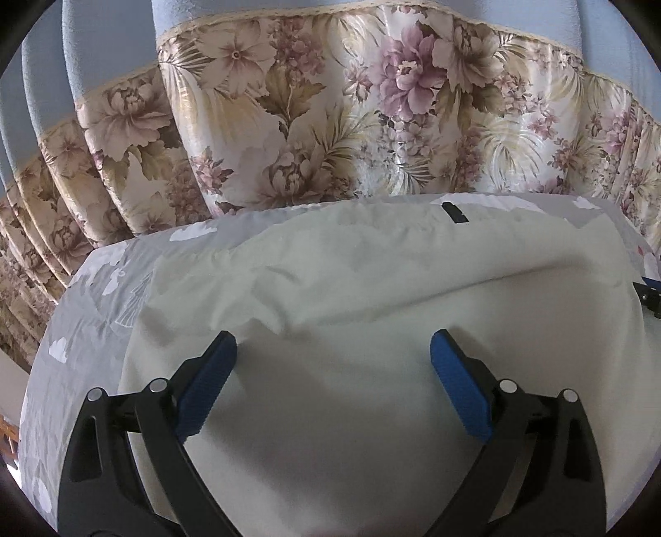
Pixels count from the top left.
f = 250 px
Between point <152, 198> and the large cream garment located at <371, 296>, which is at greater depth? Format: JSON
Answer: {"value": "point <152, 198>"}
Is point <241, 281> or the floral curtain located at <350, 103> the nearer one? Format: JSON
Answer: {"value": "point <241, 281>"}
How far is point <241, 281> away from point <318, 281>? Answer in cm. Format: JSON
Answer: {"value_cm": 5.4}
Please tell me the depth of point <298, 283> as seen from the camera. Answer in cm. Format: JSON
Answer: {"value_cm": 15.0}
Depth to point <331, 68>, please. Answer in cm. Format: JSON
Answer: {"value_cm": 27.0}
